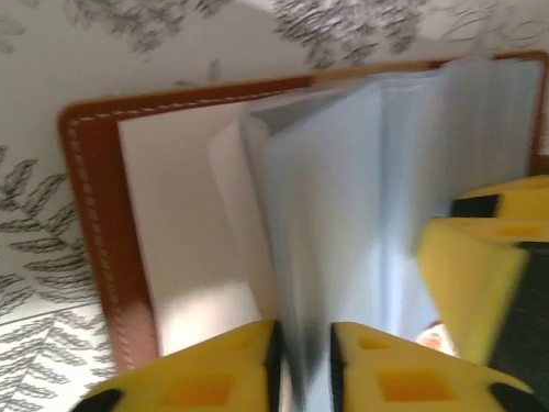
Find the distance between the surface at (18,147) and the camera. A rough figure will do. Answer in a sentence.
Measured from the camera, the surface at (18,147) is 90 mm away.
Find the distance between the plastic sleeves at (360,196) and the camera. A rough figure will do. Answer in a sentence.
Measured from the camera, the plastic sleeves at (360,196) is 117 mm away.
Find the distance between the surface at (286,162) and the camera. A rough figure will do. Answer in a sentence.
Measured from the camera, the surface at (286,162) is 100 mm away.
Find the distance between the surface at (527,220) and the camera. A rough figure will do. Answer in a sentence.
Measured from the camera, the surface at (527,220) is 104 mm away.
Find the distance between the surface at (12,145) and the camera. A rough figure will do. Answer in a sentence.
Measured from the camera, the surface at (12,145) is 89 mm away.
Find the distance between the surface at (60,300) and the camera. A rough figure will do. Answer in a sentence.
Measured from the camera, the surface at (60,300) is 105 mm away.
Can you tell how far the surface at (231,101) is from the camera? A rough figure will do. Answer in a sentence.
The depth of the surface at (231,101) is 101 mm.
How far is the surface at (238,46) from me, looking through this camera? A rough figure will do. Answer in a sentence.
From the viewpoint of this photo, the surface at (238,46) is 101 mm away.
